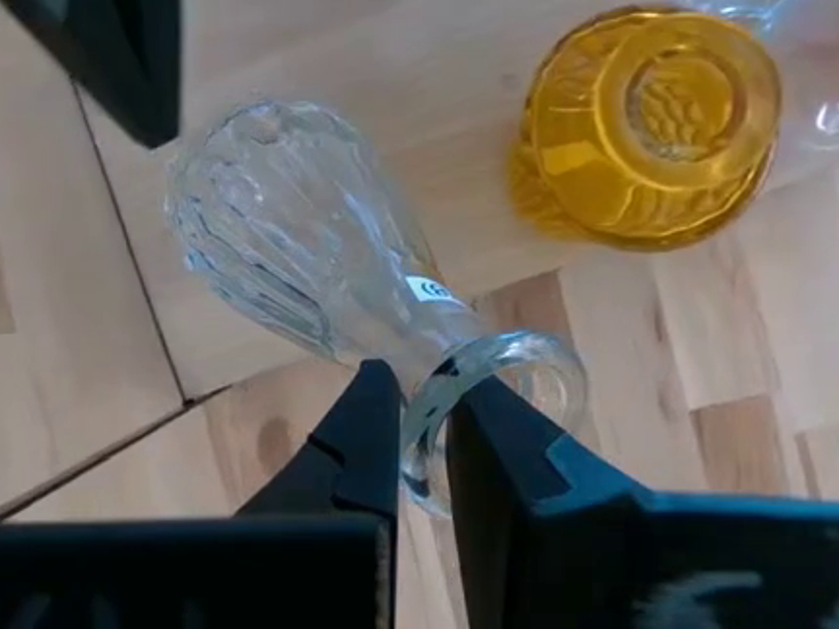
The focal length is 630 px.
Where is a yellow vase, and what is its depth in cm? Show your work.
Position in the image: (639, 164)
Endpoints: (528, 102), (770, 158)
Apparent size = √((770 − 528)² + (158 − 102)²) = 248 px
Physical size ≈ 6.5 cm
Distance from the camera = focal length × physical size / apparent size = 630 × 6.5 / 248 = 16.5 cm
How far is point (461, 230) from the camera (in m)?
0.26
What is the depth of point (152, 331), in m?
0.32
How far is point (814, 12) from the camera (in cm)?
25.1
